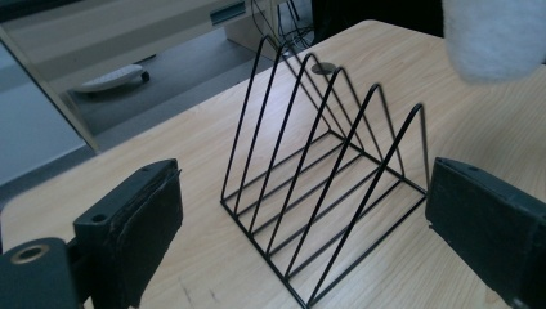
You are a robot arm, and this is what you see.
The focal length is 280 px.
Where along the depth axis is the point at (178,66), counting from the camera? Tell me briefly.
Answer: From the lens, the point at (178,66) is about 184.0 centimetres away.
Depth ordering question: the point at (406,71) in front of the point at (92,17) relative to the camera? (yes/no)
Answer: Yes
Tell me the distance between the point at (318,242) and the point at (216,184). Tell me briefly.
Answer: The point at (318,242) and the point at (216,184) are 15.1 centimetres apart.
dist the point at (178,66) to the point at (406,71)? Tell me briefly.
Answer: The 3D distance between the point at (178,66) and the point at (406,71) comes to 165.0 centimetres.
the point at (216,184) further than 80 centimetres from cam
(yes/no)
Answer: No
